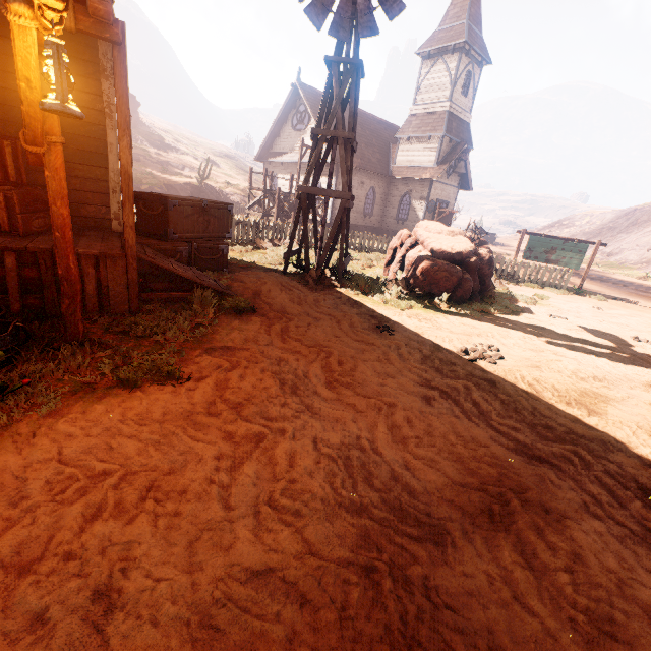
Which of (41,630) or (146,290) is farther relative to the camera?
(146,290)

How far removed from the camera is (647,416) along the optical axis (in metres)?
4.50

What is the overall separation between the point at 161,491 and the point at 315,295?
5782mm

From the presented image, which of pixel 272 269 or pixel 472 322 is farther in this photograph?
pixel 272 269

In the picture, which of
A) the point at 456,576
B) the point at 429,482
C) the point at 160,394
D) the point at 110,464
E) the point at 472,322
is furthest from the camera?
the point at 472,322

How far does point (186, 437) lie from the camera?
281 centimetres

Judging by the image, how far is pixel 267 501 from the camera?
93.2 inches

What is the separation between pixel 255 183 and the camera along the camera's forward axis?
51.2 metres

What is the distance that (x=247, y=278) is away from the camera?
6949mm

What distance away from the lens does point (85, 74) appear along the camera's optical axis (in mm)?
5121

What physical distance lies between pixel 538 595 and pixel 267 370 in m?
3.16

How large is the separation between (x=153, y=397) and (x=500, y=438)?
3.65 metres

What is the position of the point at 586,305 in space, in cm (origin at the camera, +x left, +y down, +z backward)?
(-965, -73, -1204)

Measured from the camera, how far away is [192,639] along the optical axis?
1587 millimetres

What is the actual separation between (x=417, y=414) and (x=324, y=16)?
353 inches

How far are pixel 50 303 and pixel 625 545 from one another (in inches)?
260

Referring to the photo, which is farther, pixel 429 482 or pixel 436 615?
pixel 429 482

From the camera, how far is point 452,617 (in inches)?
71.6

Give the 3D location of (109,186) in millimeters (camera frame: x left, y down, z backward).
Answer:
(3842, -2468, -5785)

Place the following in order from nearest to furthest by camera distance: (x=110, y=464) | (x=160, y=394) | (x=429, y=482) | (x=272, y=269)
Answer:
(x=110, y=464) < (x=429, y=482) < (x=160, y=394) < (x=272, y=269)

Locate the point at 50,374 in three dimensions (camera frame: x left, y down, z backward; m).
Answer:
(2.83, 0.51, -3.35)

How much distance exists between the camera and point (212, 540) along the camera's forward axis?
2.03 metres

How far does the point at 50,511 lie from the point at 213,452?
104cm
